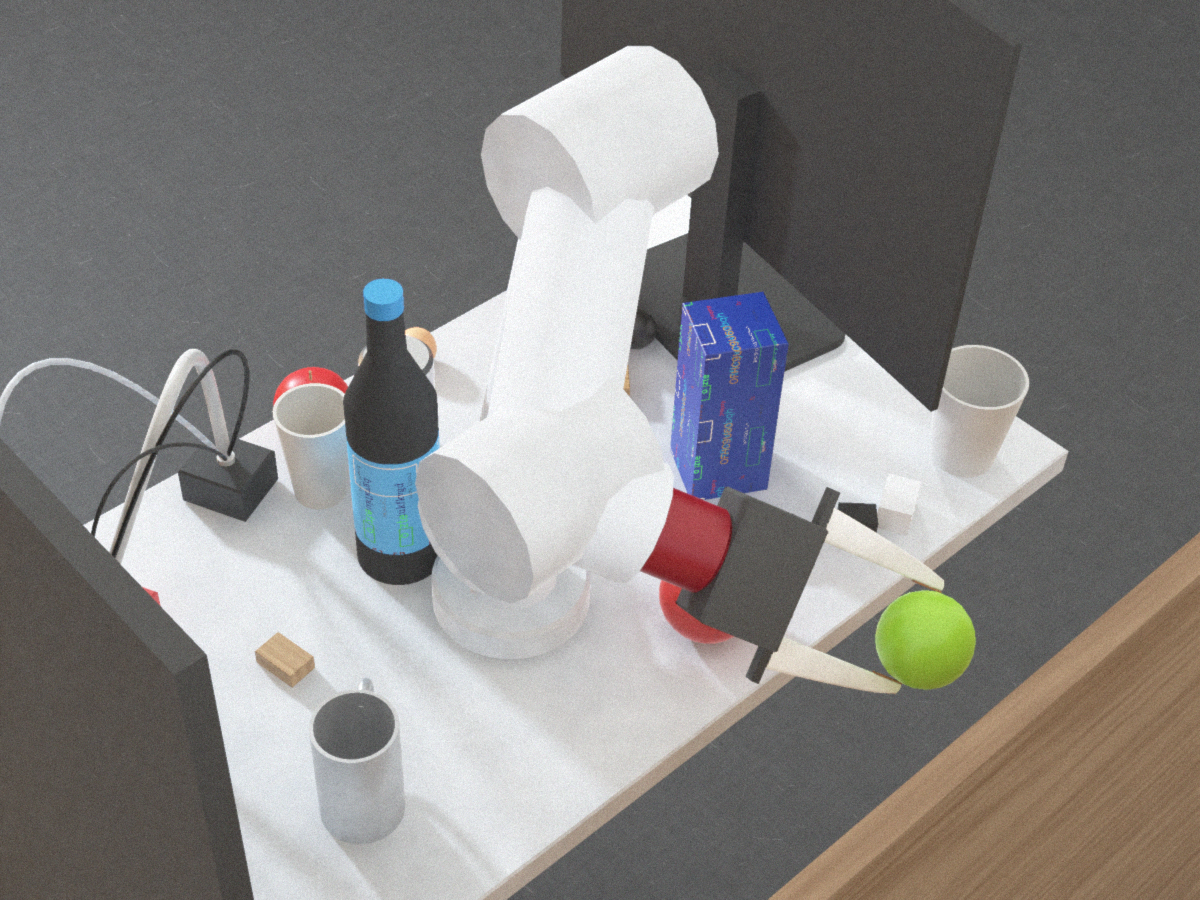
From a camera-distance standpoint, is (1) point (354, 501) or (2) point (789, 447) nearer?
(1) point (354, 501)

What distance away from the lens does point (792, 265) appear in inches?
66.90

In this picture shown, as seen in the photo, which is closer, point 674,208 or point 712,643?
point 712,643

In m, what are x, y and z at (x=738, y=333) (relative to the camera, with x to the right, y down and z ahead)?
(0.118, -0.099, 1.550)

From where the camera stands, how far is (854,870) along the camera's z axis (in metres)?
0.946

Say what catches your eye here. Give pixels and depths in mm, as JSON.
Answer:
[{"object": "mug", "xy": [363, 784], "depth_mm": 1341}]

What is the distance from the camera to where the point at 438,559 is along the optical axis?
61.25 inches

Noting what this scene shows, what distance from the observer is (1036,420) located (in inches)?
108.83

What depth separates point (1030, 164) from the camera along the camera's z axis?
3222 millimetres

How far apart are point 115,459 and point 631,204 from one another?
1.688 metres

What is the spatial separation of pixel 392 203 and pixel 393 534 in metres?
1.636

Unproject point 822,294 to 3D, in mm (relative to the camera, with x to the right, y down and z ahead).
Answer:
(204, -143, 1675)

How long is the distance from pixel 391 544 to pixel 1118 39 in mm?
2460

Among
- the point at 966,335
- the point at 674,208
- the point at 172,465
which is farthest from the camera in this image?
the point at 966,335

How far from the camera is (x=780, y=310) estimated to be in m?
1.835

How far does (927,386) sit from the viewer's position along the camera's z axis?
158.8 centimetres

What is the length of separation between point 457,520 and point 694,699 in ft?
1.569

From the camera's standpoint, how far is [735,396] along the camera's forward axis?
1.574m
